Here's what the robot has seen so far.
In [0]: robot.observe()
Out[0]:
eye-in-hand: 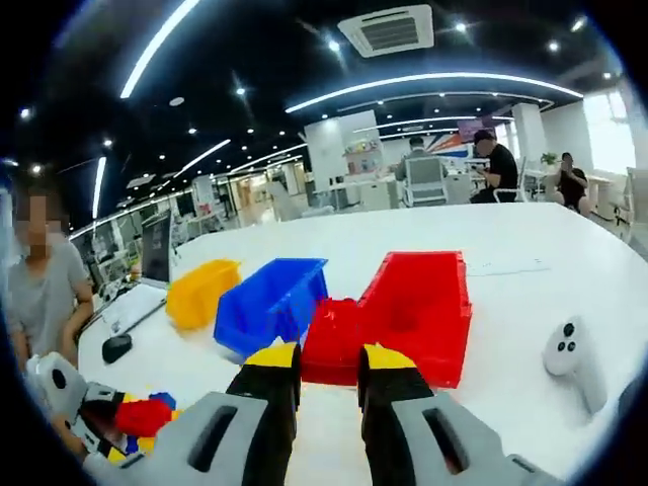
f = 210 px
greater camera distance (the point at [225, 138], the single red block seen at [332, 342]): the point at [225, 138]
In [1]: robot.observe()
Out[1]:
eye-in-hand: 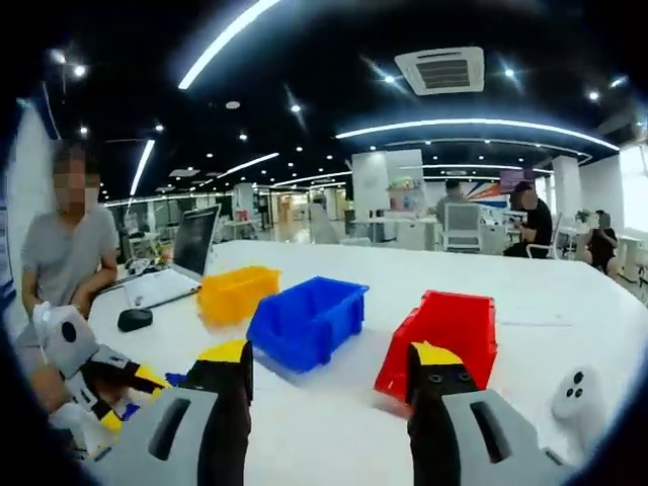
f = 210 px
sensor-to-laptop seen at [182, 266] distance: 0.63 m
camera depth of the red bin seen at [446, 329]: 0.27 m
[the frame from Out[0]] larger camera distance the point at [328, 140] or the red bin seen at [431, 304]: the point at [328, 140]
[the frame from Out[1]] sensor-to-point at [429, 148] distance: 4.39 m
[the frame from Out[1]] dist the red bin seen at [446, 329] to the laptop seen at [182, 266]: 0.79 m
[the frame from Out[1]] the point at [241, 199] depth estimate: 4.77 m
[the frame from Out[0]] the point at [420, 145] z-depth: 2.12 m
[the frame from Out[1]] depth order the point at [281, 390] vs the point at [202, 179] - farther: the point at [202, 179]
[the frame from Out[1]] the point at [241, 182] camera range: 4.79 m
